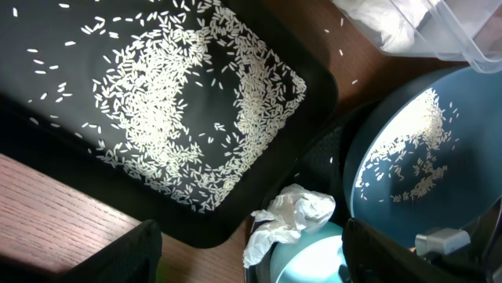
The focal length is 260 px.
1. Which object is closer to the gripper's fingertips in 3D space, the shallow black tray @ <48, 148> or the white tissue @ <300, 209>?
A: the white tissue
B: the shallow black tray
A
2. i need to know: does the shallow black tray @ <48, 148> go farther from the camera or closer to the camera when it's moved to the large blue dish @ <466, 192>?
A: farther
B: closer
A
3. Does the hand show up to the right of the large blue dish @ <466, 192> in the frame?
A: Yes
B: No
B
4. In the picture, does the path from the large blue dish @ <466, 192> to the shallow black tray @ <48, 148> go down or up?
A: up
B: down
A
